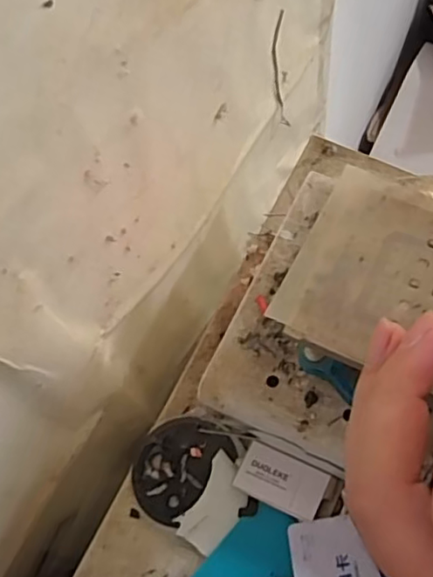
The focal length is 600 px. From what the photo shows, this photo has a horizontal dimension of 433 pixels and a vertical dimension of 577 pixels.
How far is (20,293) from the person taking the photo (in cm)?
30.7

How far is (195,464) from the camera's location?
345 mm

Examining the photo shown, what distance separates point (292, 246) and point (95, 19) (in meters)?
0.134

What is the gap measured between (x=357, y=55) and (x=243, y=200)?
70.3cm

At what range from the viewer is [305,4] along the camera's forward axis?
1.572ft

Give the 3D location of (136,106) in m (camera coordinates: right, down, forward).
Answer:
(-0.040, -0.095, 0.330)

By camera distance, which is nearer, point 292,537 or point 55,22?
point 55,22

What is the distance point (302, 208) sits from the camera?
313 millimetres

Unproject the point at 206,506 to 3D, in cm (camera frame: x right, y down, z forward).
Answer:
(-0.4, 11.8, 32.9)

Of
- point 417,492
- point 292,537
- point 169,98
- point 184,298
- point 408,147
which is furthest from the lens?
point 408,147

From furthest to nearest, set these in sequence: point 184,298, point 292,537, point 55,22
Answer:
point 184,298
point 292,537
point 55,22

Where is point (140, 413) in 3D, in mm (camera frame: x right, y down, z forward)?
(-56, 98, 486)

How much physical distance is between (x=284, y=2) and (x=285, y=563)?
0.377 metres

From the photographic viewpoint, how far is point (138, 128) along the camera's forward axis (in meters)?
0.338

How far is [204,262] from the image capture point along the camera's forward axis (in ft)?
1.652

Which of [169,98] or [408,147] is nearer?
[169,98]

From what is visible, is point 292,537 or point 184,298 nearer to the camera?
point 292,537

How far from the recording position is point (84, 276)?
35.0cm

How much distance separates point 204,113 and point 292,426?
22.0 centimetres

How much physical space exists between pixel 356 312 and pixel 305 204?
0.096 meters

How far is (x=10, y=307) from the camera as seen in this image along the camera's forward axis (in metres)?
0.304

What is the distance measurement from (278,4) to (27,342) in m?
0.295

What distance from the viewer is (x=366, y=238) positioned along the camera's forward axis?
245 millimetres
